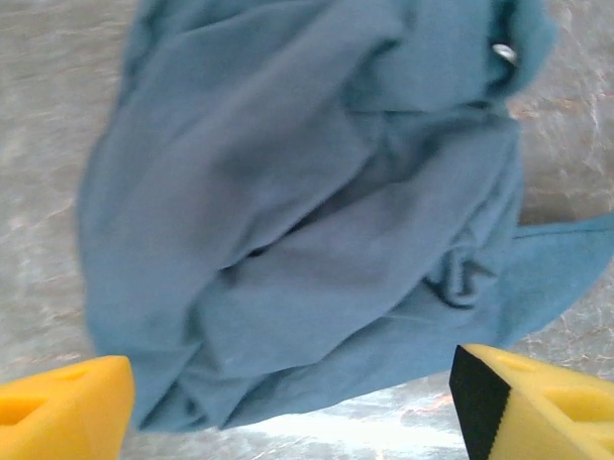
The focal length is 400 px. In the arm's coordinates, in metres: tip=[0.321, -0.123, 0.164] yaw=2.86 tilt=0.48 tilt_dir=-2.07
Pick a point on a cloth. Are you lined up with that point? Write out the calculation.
Cloth: pixel (301, 200)
Spot straight below the gripper: (273, 301)
Error right in the image ≈ 0.015 m
Error up in the image ≈ 0.045 m
Image right, in the arm's axes = (cos(yaw), sin(yaw)) = (cos(2.86), sin(2.86)) = (-0.961, 0.278)
Image up, in the arm's axes = (-sin(yaw), cos(yaw)) = (-0.278, -0.961)
Move = error right × image right + error up × image up = 0.015 × (-0.961, 0.278) + 0.045 × (-0.278, -0.961) = (-0.027, -0.039) m
Goal = tip + move = (0.321, -0.123) + (-0.027, -0.039) = (0.294, -0.162) m
Length of the move = √((-0.027)² + (-0.039)²) = 0.047 m
Lined up (within 0.02 m)? 0.047 ≥ 0.02, so no
